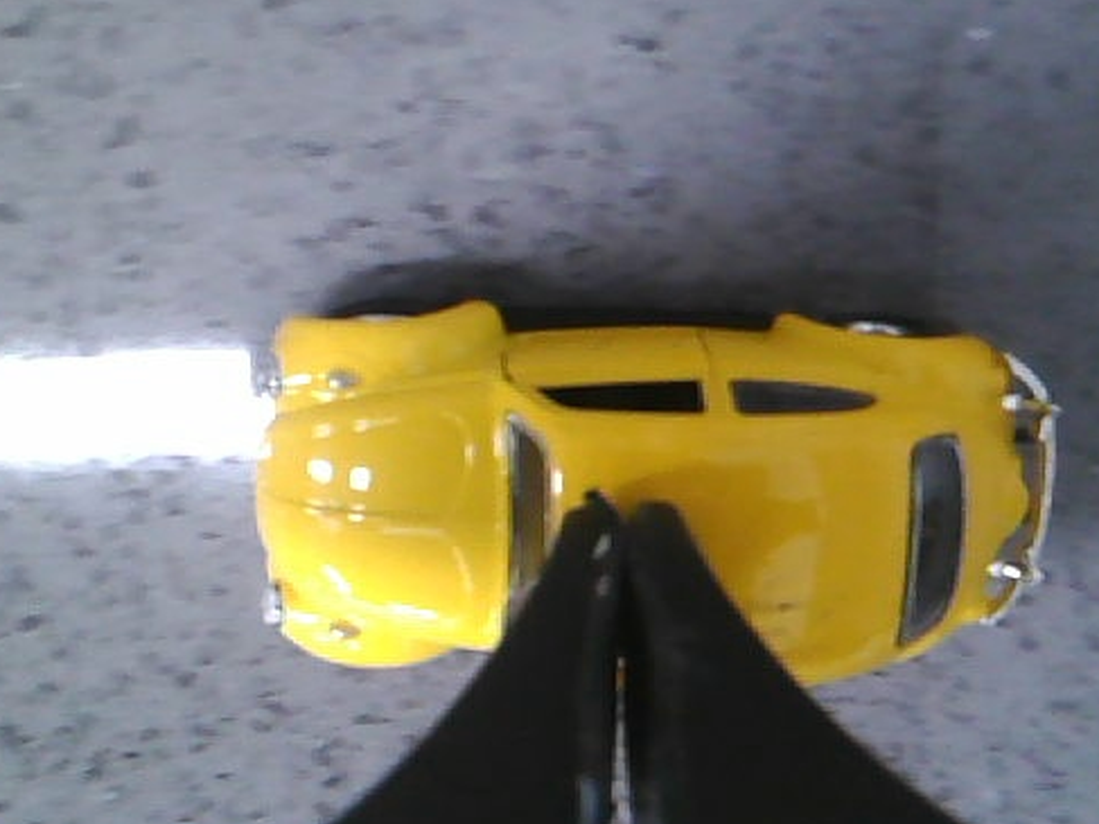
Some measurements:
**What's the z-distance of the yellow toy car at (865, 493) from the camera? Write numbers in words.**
thirteen centimetres

